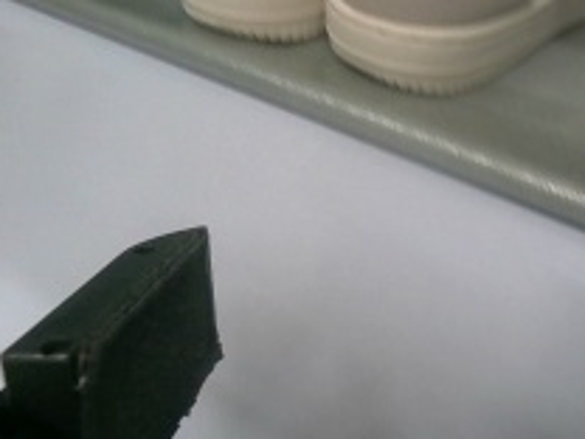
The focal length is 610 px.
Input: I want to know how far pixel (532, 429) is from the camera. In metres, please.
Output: 0.115 m
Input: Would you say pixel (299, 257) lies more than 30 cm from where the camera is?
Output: no
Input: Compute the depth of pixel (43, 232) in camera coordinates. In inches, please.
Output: 6.5 in
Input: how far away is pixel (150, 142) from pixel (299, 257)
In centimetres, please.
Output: 6.3 cm
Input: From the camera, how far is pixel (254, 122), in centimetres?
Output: 18.8 cm
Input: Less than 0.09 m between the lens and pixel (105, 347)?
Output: yes
